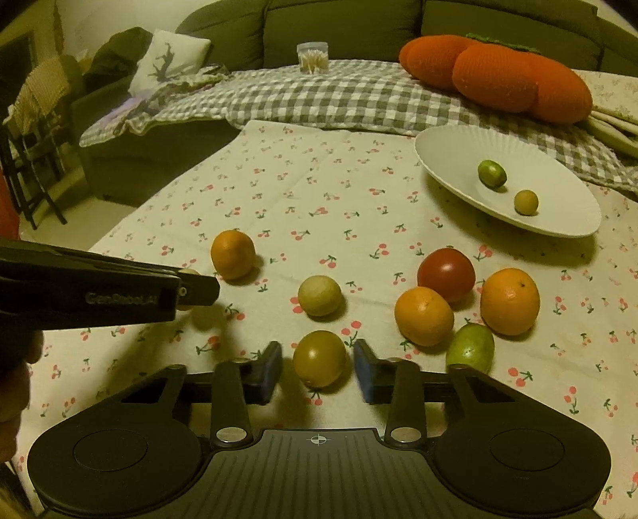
Which is further off, the plate or the green fruit at (473, 343)? Answer: Comparing how far the plate and the green fruit at (473, 343) are from the camera, the farther is the plate.
ok so the dull olive-brown round fruit at (319, 357) and the yellow-green fruit at (319, 296), which one is further away from the camera in this shot Answer: Checking the dull olive-brown round fruit at (319, 357) against the yellow-green fruit at (319, 296), the farther from the camera turns out to be the yellow-green fruit.
Give me the width of the yellow-green fruit at (319, 296), please. Answer: Width-wise, the yellow-green fruit at (319, 296) comes in at 1.1 in.
Before I do anything, I need to know how wide the dull olive-brown round fruit at (319, 357) is. Answer: The real width of the dull olive-brown round fruit at (319, 357) is roughly 1.2 in.
